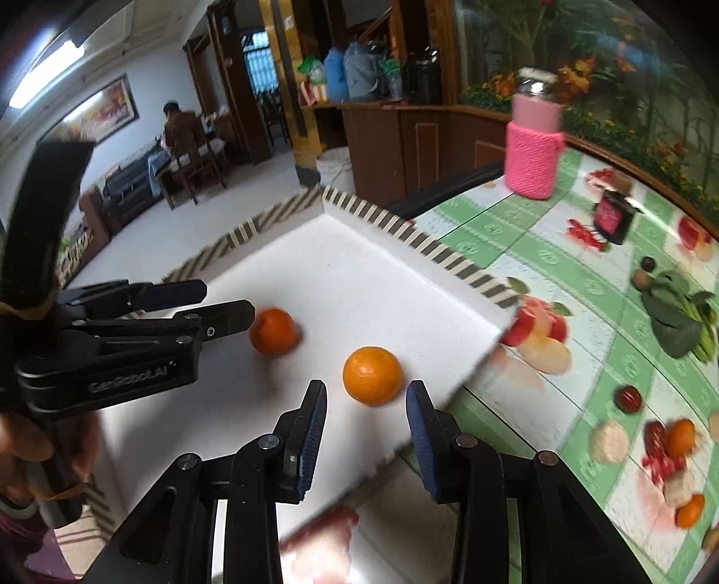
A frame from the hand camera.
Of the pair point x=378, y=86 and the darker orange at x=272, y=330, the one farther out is point x=378, y=86.
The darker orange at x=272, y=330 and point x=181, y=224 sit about two hundred eighty-three centimetres from each other.
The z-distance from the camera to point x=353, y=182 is one hundred sixty-four centimetres.
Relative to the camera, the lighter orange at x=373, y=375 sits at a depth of fifteen centimetres.
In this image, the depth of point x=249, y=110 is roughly two hundred forty-five centimetres.
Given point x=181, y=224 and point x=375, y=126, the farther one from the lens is point x=181, y=224.
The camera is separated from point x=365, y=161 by one hundred thirty-eight centimetres.
